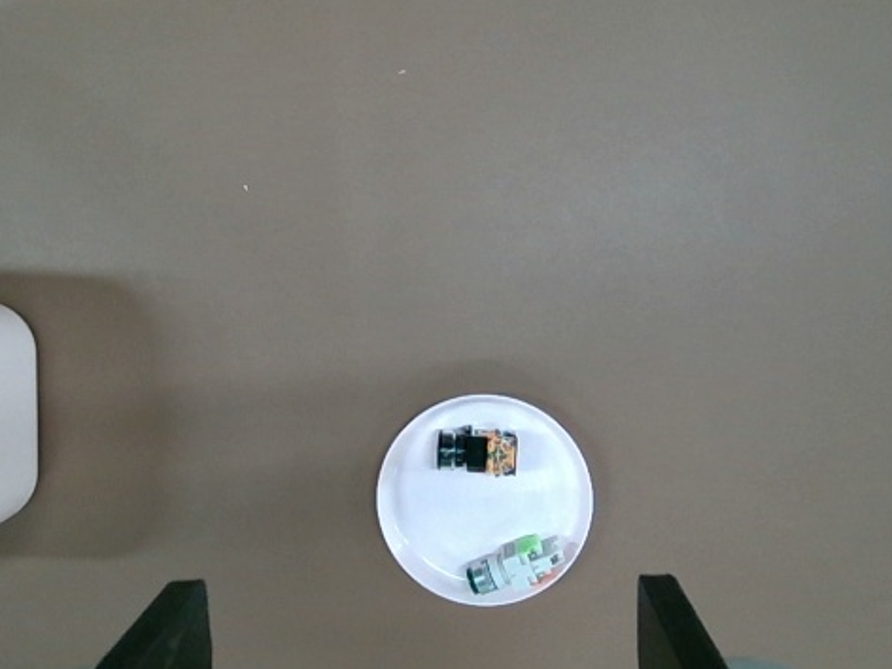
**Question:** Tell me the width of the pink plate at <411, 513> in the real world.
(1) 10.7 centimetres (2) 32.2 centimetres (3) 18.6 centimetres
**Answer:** 3

